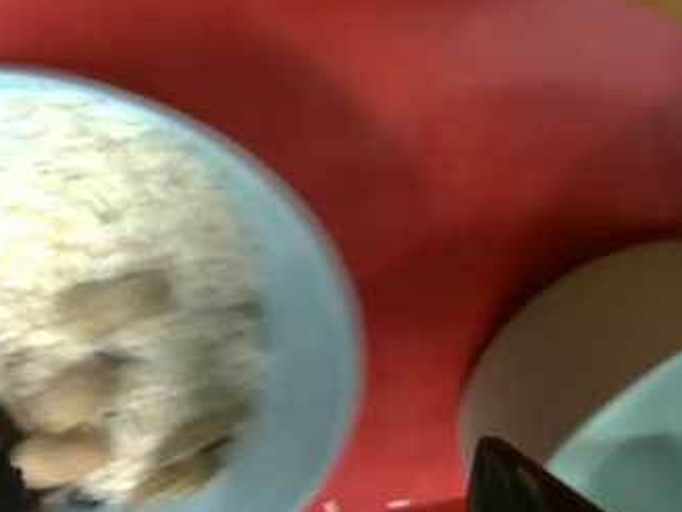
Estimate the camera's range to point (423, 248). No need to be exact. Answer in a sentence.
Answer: The depth of point (423, 248) is 0.17 m.
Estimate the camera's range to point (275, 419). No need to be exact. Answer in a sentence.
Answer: The depth of point (275, 419) is 0.13 m.
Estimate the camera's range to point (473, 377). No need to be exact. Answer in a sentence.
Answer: The depth of point (473, 377) is 0.19 m.
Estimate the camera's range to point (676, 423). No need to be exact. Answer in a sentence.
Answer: The depth of point (676, 423) is 0.23 m.
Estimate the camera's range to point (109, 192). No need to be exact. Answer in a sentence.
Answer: The depth of point (109, 192) is 0.12 m.
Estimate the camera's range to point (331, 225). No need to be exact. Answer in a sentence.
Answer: The depth of point (331, 225) is 0.16 m.
